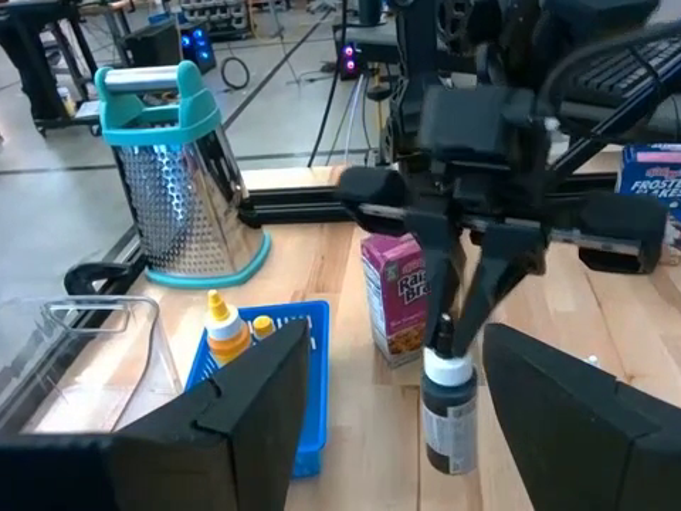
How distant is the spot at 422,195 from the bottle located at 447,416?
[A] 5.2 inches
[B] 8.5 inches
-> [A]
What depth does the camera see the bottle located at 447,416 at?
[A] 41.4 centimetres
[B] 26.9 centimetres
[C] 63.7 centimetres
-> [B]
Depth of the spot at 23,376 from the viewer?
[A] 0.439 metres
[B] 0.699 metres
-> [A]
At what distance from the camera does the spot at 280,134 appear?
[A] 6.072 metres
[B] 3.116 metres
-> [B]
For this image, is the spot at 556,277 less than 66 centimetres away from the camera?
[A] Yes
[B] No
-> [A]
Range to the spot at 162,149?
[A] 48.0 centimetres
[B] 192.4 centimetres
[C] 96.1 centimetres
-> [A]
